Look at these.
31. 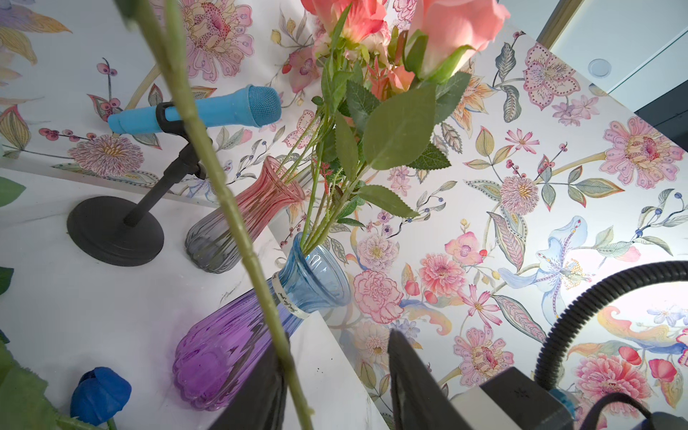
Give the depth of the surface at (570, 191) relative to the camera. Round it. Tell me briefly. 62cm or so.
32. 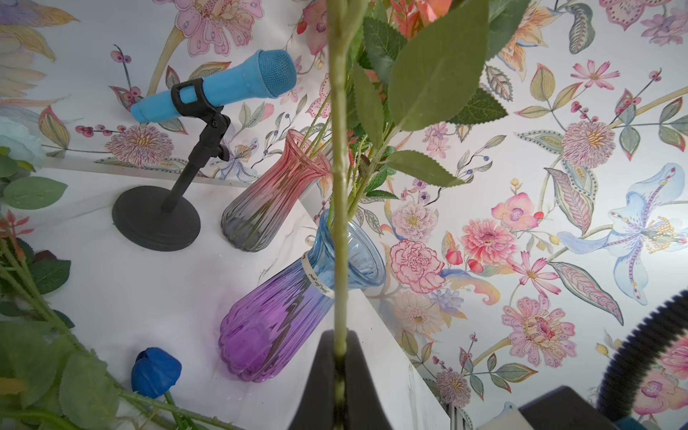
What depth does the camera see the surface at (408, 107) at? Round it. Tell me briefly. Roughly 15cm.
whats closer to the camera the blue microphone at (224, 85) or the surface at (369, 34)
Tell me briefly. Going with the surface at (369, 34).
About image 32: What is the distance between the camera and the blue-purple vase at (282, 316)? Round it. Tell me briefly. Around 28cm.
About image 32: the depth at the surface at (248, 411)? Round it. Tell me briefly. It's about 29cm away.
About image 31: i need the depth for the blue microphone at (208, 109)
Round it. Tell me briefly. 31cm or so.
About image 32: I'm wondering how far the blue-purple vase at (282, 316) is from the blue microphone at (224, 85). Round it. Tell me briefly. Approximately 27cm.
